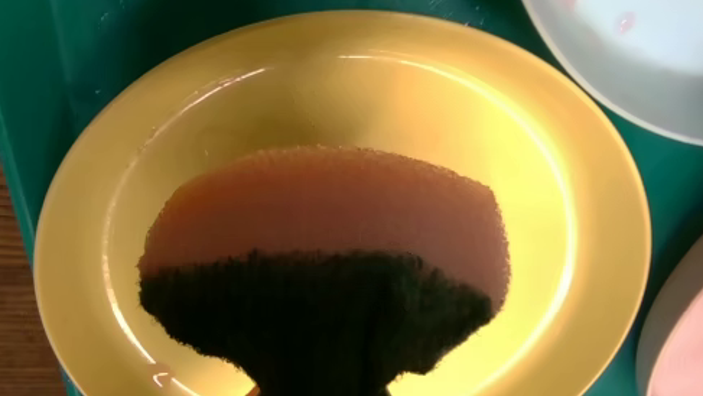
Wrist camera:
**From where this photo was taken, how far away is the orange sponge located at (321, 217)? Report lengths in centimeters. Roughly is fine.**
Around 6 centimeters.

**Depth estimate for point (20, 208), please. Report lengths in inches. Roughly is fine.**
It's about 5 inches away.

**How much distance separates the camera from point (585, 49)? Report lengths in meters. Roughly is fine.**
0.13 meters, roughly.

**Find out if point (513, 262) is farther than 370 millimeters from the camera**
No.

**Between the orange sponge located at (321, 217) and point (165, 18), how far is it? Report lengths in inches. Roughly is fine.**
Roughly 4 inches.

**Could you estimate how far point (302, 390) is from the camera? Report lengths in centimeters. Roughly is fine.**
Approximately 6 centimeters.

